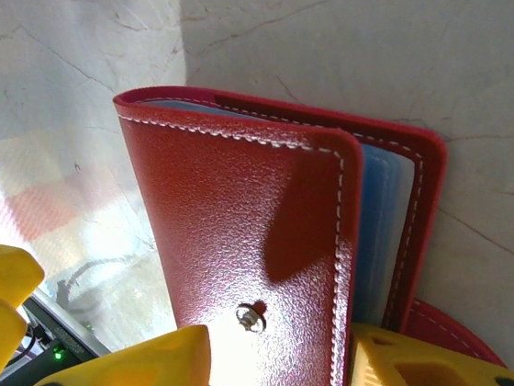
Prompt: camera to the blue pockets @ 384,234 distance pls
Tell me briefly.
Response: It's about 7.1 centimetres away.

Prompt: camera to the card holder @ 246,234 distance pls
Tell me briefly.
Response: It's about 8.0 centimetres away.

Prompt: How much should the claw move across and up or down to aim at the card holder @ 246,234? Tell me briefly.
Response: Approximately 0.7 centimetres to the left and 3.2 centimetres up.

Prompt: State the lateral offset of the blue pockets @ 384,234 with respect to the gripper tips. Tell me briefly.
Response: It's 2.1 centimetres to the right.

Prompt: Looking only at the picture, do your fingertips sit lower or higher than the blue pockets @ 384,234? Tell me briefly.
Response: In the picture, the fingertips appear lower than the blue pockets @ 384,234.

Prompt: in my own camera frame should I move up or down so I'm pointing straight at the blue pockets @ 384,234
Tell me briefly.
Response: The gripper should go up.

